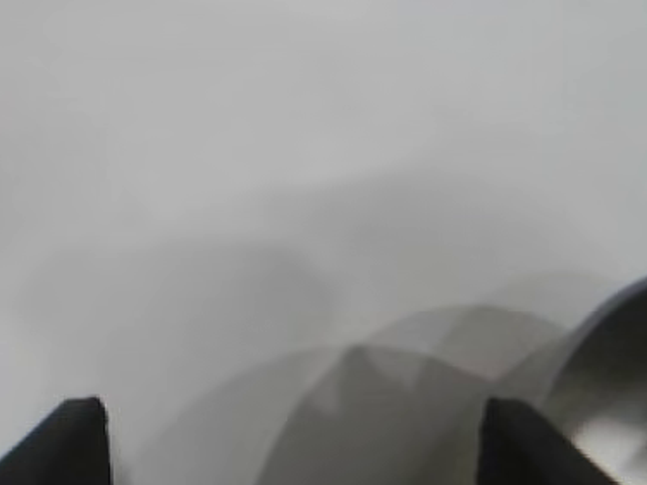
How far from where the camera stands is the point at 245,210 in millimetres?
299

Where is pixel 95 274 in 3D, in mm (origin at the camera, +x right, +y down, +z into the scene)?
(-67, 9, 260)

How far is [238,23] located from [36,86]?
3.37 inches

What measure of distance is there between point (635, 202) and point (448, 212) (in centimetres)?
11.4

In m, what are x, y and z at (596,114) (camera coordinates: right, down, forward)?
(0.129, -0.061, 0.427)

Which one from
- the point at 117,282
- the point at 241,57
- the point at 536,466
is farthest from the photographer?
the point at 241,57

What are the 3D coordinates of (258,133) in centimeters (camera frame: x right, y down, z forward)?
(-2.3, -3.9, 31.4)

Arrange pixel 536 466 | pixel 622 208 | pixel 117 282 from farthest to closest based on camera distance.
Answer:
pixel 622 208, pixel 117 282, pixel 536 466

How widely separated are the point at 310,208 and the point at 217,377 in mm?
74

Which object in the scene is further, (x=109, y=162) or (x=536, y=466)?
(x=109, y=162)

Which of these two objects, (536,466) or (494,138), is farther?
(494,138)

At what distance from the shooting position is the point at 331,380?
29.5 centimetres

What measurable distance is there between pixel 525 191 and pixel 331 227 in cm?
10.7

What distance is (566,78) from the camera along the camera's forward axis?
42.7cm

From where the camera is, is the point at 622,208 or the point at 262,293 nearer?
the point at 262,293

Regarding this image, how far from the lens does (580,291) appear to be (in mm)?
376

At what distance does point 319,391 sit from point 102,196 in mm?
94

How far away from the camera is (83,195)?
267 mm

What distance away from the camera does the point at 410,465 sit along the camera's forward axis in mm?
301

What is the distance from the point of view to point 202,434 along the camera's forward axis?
0.26 m

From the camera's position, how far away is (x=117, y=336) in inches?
10.14

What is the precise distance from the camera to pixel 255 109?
317mm

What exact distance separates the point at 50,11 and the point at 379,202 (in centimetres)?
13.3
